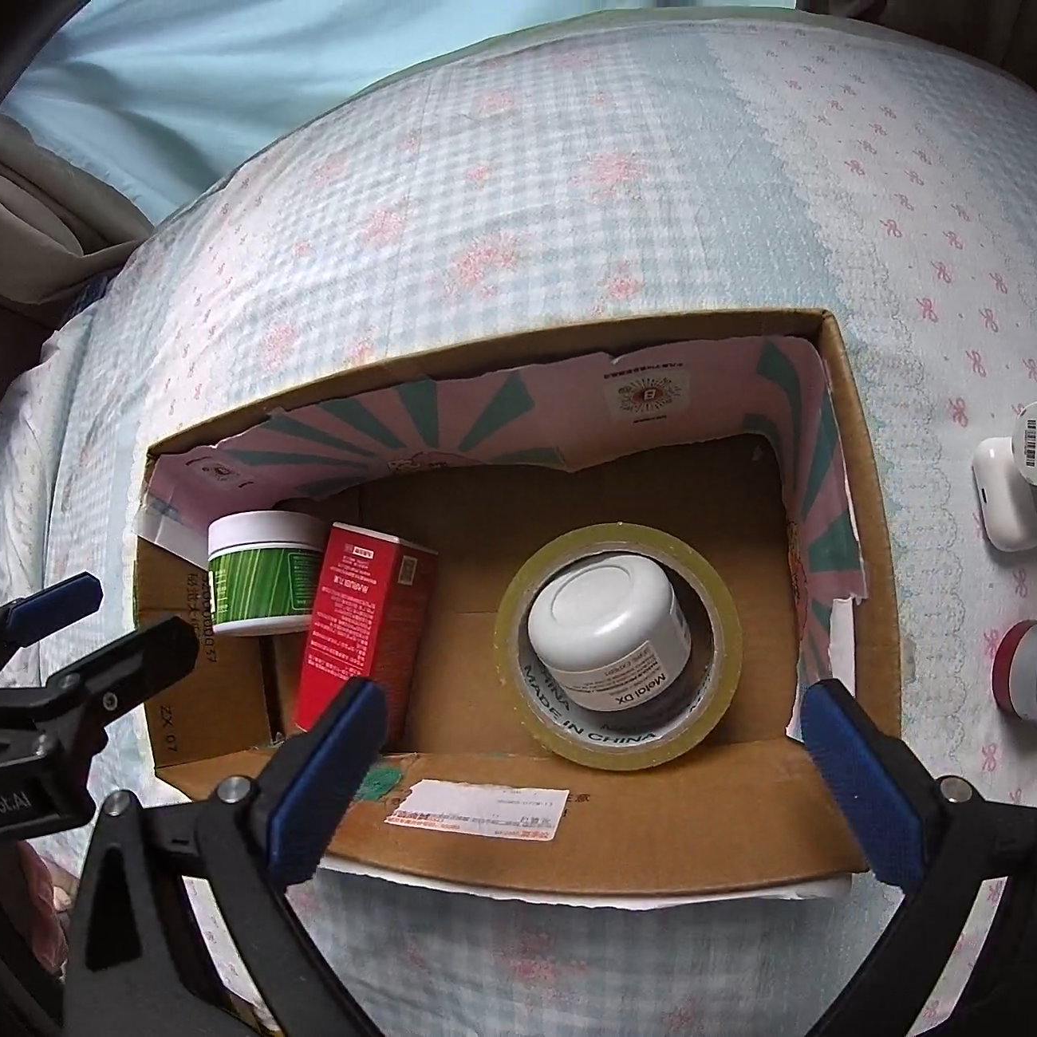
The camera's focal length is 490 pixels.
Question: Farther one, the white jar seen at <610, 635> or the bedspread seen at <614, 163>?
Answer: the bedspread

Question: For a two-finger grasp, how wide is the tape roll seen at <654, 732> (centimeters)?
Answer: around 9.3 cm

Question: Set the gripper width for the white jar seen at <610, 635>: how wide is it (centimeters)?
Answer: around 5.2 cm

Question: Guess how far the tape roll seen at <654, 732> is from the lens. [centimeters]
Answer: around 17.6 cm

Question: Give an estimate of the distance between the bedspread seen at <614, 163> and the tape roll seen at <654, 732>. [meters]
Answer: around 0.328 m

